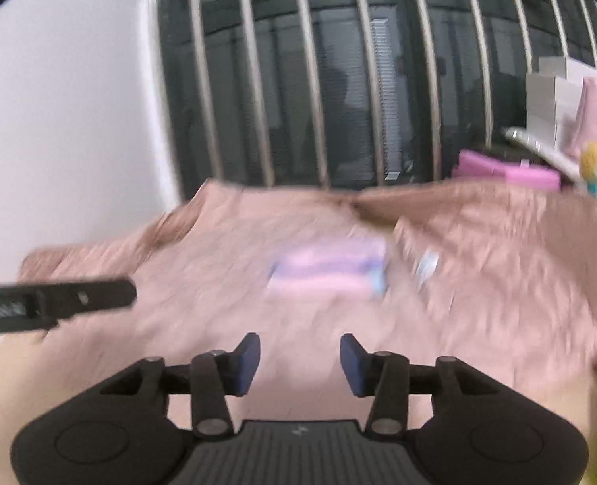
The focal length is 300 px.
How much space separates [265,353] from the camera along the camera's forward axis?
261mm

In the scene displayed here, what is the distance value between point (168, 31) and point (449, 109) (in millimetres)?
779

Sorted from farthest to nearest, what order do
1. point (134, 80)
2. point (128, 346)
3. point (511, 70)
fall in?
point (134, 80) > point (511, 70) > point (128, 346)

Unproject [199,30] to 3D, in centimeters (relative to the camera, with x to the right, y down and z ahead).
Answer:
(-24.2, -53.1, 56.3)

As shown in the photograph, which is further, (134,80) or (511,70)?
(134,80)

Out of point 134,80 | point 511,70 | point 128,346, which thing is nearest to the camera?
point 128,346

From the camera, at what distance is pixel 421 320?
0.27m

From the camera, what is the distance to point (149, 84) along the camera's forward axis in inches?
28.99

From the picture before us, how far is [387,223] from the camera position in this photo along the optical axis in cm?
51.2

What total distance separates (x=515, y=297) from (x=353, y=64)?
0.56 meters

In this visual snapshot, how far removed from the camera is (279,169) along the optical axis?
69.9cm

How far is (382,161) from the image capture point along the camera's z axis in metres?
0.62

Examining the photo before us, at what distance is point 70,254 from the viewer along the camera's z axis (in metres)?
0.51

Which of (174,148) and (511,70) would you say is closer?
(511,70)

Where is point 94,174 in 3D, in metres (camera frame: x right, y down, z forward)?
(-0.503, -0.181, 0.593)

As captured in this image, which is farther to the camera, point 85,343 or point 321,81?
point 321,81

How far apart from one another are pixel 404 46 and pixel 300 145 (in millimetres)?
371

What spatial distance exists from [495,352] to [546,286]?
10.5 cm

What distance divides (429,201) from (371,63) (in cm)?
33.9

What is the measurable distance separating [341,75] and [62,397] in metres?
0.75

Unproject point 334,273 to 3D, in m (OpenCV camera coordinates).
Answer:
(0.041, 0.035, 0.339)

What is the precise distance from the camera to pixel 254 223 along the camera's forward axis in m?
0.61

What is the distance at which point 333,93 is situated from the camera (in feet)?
1.99
